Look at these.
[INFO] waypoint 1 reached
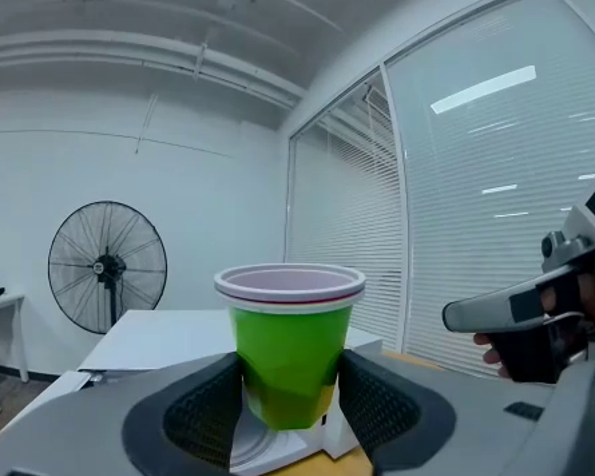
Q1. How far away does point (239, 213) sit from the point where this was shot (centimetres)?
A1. 203.8

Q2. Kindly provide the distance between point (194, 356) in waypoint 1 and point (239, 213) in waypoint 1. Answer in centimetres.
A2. 192.8

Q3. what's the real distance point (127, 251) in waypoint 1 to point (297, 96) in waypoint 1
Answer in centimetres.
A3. 223.8

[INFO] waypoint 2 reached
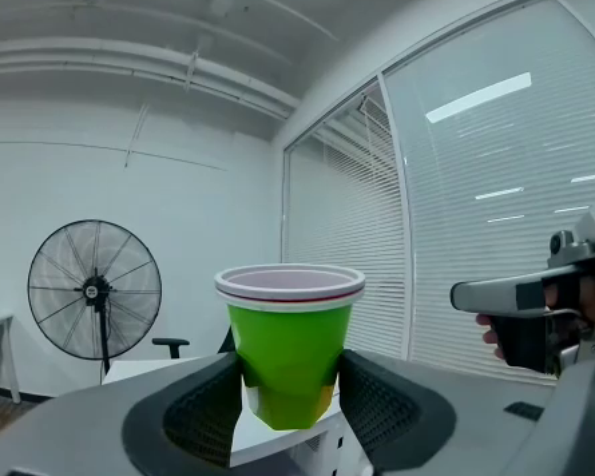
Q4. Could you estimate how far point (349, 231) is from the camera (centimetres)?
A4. 128.5

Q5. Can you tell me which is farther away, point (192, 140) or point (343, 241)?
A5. point (192, 140)

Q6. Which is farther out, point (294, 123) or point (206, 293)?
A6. point (294, 123)

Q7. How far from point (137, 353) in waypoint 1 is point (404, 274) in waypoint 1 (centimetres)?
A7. 106.2

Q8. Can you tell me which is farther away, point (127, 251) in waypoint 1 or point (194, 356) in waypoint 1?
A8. point (127, 251) in waypoint 1

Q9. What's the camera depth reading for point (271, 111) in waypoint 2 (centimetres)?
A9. 202.1

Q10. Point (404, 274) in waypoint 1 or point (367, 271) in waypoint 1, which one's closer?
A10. point (404, 274) in waypoint 1

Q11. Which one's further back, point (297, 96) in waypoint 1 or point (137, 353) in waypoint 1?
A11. point (297, 96) in waypoint 1

